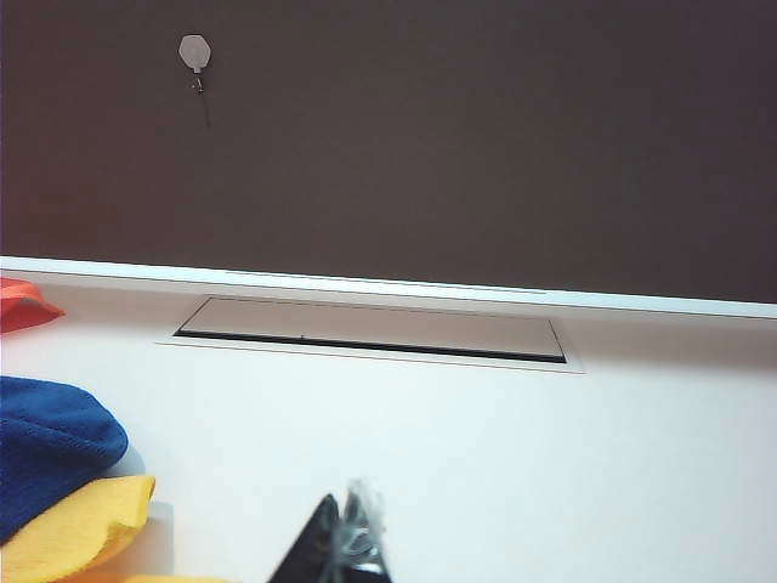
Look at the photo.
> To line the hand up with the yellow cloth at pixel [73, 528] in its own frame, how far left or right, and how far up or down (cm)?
left by 15.0 centimeters and down by 15.8 centimeters
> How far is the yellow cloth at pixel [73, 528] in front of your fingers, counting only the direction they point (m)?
0.103 meters
